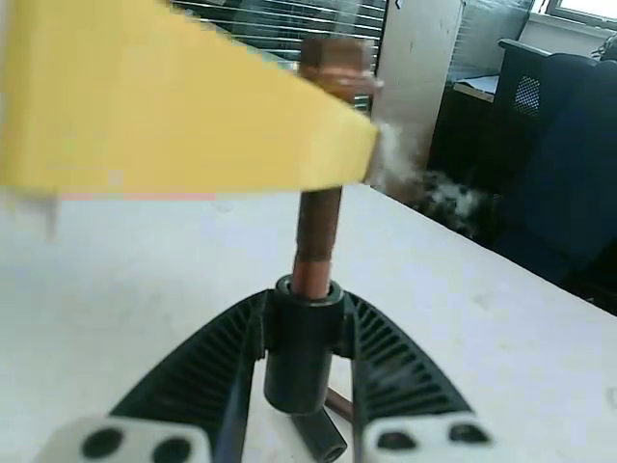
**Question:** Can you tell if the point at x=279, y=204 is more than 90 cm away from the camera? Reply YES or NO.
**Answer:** NO

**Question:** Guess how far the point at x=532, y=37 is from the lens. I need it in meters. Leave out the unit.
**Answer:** 2.066

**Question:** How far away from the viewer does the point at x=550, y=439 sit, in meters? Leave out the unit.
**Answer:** 0.290

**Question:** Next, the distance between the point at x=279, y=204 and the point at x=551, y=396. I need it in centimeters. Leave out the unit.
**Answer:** 29.3

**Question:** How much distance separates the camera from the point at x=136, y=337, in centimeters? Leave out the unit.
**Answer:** 27.2

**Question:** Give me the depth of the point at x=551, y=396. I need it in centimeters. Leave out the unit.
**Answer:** 32.6

